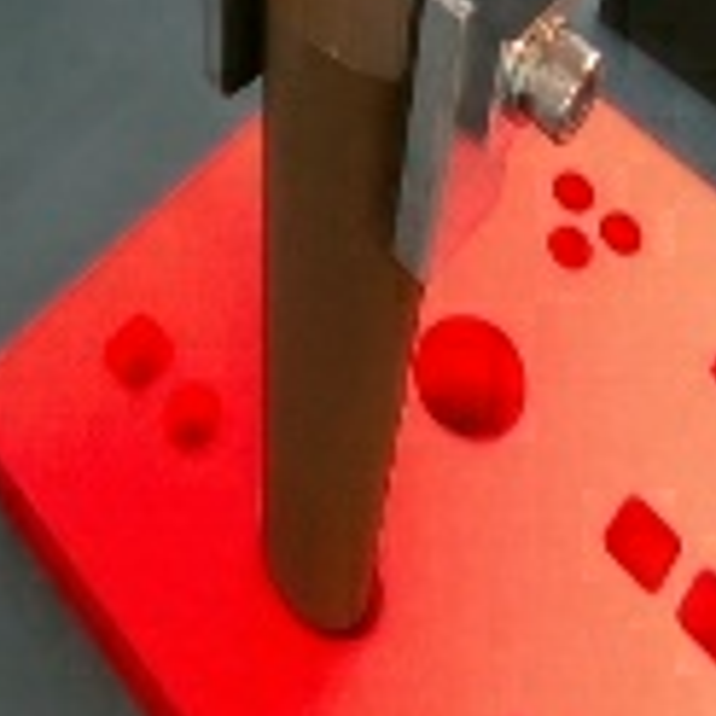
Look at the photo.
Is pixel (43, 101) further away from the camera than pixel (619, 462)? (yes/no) yes
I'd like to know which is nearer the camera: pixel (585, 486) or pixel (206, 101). pixel (585, 486)
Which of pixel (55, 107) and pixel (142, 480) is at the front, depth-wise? pixel (142, 480)
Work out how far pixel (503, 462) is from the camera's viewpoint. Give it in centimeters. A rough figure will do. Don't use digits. twenty-eight centimetres
